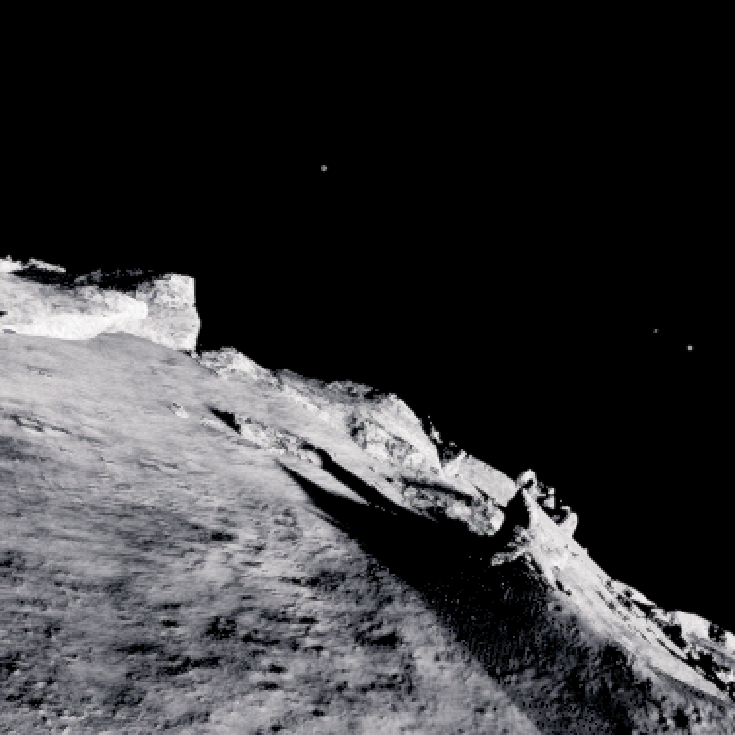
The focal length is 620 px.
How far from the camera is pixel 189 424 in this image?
2813 cm

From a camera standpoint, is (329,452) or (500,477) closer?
(329,452)

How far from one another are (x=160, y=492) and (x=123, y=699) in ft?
38.2

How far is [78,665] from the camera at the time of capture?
8354mm

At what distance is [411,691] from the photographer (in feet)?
44.3

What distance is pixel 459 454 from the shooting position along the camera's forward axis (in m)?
51.6

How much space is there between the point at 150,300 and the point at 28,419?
27.8m

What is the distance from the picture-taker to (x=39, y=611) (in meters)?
9.42

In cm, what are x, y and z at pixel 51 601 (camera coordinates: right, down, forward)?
(-541, 403, 995)

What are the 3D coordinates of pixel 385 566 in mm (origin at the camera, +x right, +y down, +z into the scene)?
(680, 7591, 22603)

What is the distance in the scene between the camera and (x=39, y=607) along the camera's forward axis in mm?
9547

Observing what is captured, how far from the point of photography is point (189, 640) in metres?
11.0

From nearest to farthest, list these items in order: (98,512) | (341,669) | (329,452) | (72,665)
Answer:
1. (72,665)
2. (341,669)
3. (98,512)
4. (329,452)

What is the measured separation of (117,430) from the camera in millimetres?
22547

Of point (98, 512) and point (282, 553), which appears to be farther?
point (282, 553)

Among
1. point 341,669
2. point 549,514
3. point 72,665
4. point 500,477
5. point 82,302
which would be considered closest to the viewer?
point 72,665

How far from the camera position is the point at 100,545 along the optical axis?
13419 mm

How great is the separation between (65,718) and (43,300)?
28.7m

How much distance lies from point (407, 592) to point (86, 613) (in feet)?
41.2

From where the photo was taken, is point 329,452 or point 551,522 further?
point 551,522

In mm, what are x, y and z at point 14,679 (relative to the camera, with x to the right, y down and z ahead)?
(-4533, 4017, 7313)

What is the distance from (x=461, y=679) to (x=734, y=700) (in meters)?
25.3

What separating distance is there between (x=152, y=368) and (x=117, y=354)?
193 cm
